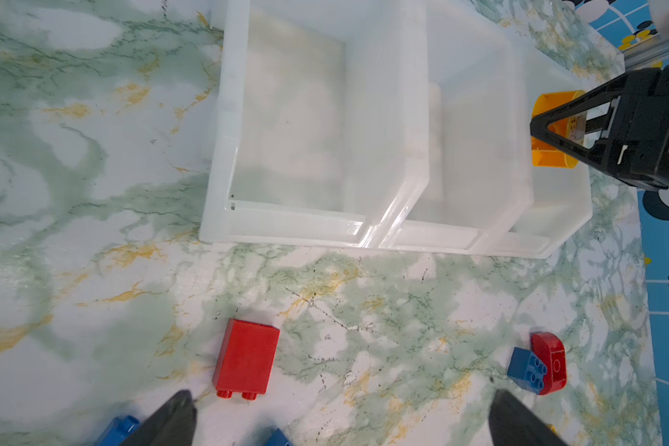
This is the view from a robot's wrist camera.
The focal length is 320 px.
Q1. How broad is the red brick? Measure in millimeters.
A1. Approximately 34 millimetres

